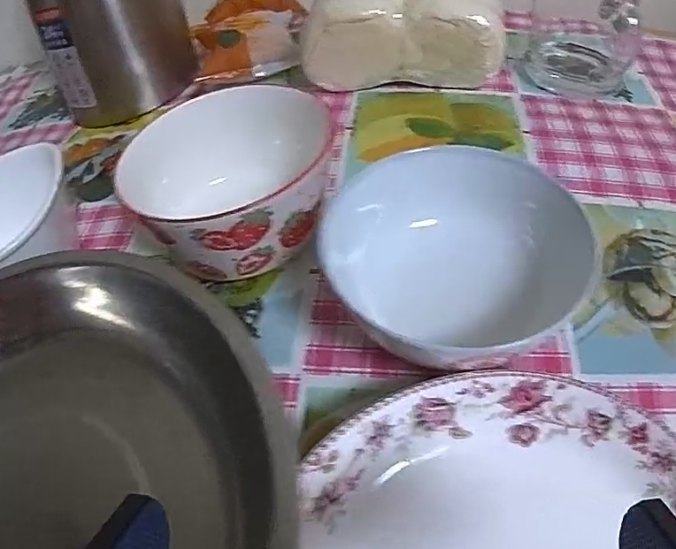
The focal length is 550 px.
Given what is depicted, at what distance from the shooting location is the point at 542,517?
0.590 ft

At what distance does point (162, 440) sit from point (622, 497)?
0.595ft

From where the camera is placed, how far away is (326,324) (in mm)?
259

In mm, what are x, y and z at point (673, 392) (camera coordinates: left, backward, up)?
(-154, -211, -51)

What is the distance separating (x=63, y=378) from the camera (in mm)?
220

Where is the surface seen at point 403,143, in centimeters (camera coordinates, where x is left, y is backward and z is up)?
(-4.1, -34.2, 8.5)

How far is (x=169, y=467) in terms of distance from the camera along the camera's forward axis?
7.45 inches

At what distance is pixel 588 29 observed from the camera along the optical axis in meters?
0.330

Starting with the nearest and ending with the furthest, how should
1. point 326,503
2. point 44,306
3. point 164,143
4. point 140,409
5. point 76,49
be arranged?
point 326,503, point 140,409, point 44,306, point 164,143, point 76,49

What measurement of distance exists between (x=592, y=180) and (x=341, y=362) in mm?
192

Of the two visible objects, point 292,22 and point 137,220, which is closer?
point 137,220

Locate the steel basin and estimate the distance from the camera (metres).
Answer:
(60, 470), 0.197 metres

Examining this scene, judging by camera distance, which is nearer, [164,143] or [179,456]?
[179,456]

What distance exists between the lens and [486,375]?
7.74 inches

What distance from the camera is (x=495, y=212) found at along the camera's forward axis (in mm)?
252

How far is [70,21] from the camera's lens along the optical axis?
34.9cm

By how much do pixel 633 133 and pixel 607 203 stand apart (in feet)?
0.299

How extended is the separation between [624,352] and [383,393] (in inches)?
4.58
